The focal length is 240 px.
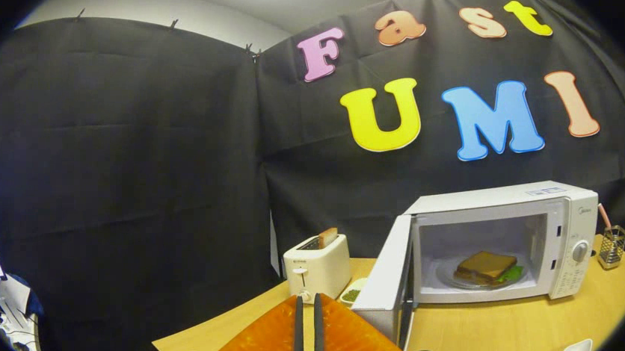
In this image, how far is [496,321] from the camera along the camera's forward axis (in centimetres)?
26.5

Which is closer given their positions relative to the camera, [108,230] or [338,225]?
[108,230]

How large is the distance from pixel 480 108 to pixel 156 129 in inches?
46.68

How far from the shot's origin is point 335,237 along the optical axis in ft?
2.204

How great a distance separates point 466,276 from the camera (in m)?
0.407

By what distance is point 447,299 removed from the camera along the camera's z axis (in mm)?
379

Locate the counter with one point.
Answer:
(496, 348)

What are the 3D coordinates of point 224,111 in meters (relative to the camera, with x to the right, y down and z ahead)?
(-0.396, -0.343, 1.037)

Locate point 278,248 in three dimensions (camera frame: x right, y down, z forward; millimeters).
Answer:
(-169, 411, 1153)

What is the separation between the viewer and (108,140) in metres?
0.624

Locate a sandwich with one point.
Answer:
[485, 268]

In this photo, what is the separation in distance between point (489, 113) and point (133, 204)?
1.288 meters

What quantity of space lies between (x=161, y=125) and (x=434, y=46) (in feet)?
3.733

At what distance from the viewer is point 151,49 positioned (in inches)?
30.10

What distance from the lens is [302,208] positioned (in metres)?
1.074

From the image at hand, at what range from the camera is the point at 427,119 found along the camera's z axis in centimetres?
81.4

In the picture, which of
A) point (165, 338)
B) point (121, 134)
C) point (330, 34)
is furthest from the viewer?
point (330, 34)

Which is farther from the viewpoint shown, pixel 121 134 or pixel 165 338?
pixel 121 134

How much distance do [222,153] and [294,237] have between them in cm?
54.5
